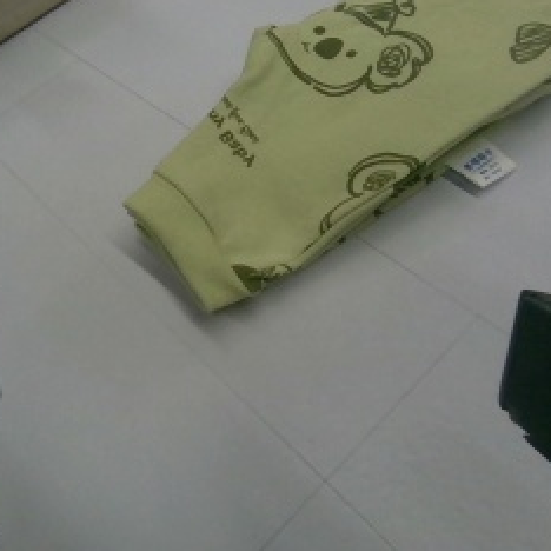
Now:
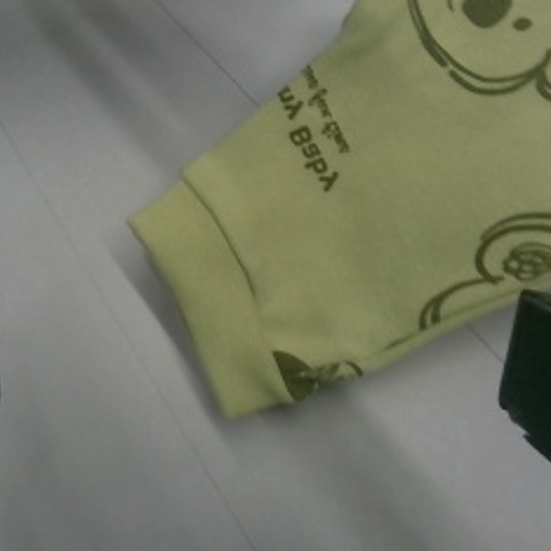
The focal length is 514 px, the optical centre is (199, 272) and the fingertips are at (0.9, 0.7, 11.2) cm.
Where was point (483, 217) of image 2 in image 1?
[348, 163]
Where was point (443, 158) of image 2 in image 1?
[318, 135]
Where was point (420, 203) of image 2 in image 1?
[308, 163]
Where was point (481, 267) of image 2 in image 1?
[351, 191]
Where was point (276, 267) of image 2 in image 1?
[224, 215]
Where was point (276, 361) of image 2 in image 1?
[235, 271]
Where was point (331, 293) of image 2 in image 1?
[262, 226]
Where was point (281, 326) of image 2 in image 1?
[234, 250]
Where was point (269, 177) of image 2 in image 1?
[211, 163]
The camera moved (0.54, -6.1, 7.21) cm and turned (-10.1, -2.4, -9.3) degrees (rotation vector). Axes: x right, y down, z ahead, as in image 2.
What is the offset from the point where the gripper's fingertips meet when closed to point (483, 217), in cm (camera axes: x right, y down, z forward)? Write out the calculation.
Same point in image 1: (348, 163)
Lens distortion: small
With the camera's turn undone = (348, 163) rotated by (10.1, 2.4, 9.3) degrees = (404, 91)
Disparity in y = 91 - 217 = -126 px
Pixels from centre = 91 - 272 = -181 px
Depth = (focal length * move down - pixels from centre * move ahead) / disparity = (514 * (-6.1) - (-181) * 7.21) / (-126) = (-3135.4 - (-1305.01)) / (-126) = -1830.39 / (-126) = 14.5 cm
Right of the camera = (x - centre x) * depth / focal length = (483 - 199) * 14.5 / 514 = 8.0 cm
Down from the camera = (y - centre y) * depth / focal length = (217 - 272) * 14.5 / 514 = -1.6 cm
From the fingertips = (right, down, depth) - fingertips = (8.0, -1.6, 14.5) - (0.9, 0.7, 11.2) = (7.1, -2.3, 3.3) cm
Between the fingers? no
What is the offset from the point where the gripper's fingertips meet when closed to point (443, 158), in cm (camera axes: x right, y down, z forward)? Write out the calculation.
Same point in image 1: (318, 135)
Lens distortion: small
With the camera's turn undone = (318, 135) rotated by (10.1, 2.4, 9.3) degrees = (379, 55)
Disparity in y = 55 - 158 = -103 px
Pixels from centre = 55 - 272 = -217 px
Depth = (focal length * move down - pixels from centre * move ahead) / disparity = (514 * (-6.1) - (-217) * 7.21) / (-103) = (-3135.4 - (-1564.57)) / (-103) = -1570.83 / (-103) = 15.3 cm
Right of the camera = (x - centre x) * depth / focal length = (443 - 199) * 15.3 / 514 = 7.3 cm
Down from the camera = (y - centre y) * depth / focal length = (158 - 272) * 15.3 / 514 = -3.4 cm
From the fingertips = (right, down, depth) - fingertips = (7.3, -3.4, 15.3) - (0.9, 0.7, 11.2) = (6.4, -4.1, 4.1) cm
Between the fingers? no
